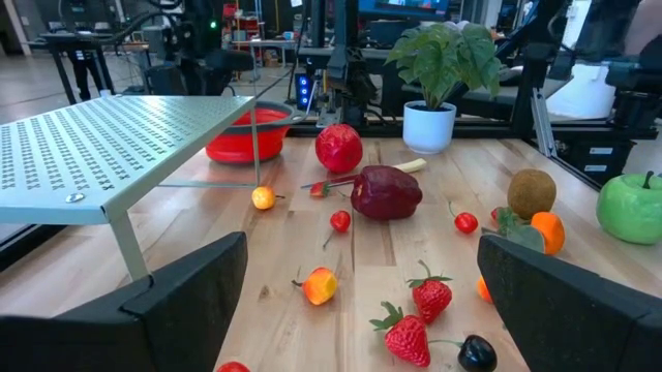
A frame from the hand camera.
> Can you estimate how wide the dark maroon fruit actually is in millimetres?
88 millimeters
